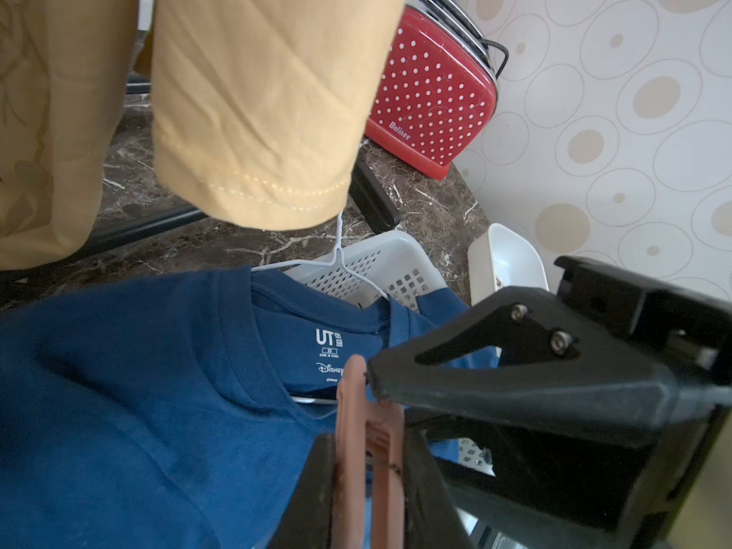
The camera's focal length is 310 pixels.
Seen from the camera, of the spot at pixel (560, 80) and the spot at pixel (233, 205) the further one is the spot at pixel (560, 80).
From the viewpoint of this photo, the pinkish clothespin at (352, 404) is 9.2 cm away.
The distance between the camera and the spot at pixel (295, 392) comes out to 22.0 cm.
